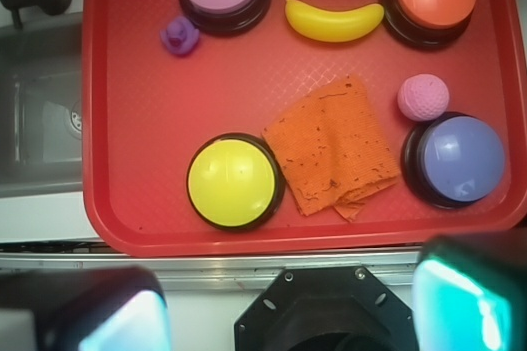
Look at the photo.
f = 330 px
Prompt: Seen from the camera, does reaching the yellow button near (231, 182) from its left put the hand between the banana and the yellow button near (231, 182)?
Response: no

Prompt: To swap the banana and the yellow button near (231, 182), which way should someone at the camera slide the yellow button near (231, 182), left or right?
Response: right

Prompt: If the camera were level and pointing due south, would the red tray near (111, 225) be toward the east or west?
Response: east

